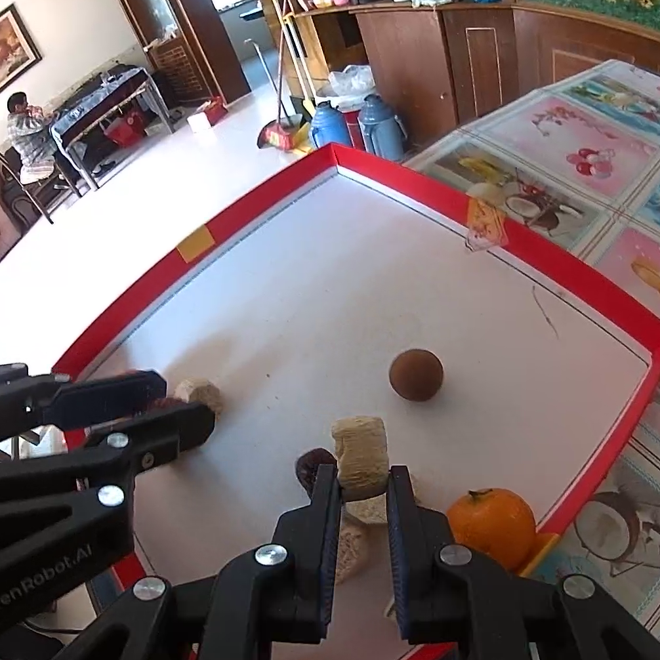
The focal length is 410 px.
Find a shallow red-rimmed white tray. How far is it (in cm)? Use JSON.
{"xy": [342, 264], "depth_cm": 23.2}
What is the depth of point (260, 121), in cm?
230.6
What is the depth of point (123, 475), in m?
0.10
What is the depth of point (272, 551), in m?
0.08
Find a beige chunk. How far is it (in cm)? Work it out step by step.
Location: (361, 448)
Endpoints: (356, 417), (367, 498)
Span in the image = √((367 - 356)² + (498 - 417)²) = 82 px
True span ≈ 2.4 cm
Distance from the camera = focal length × true span / span in the image = 410 × 2.4 / 82 = 12.0 cm
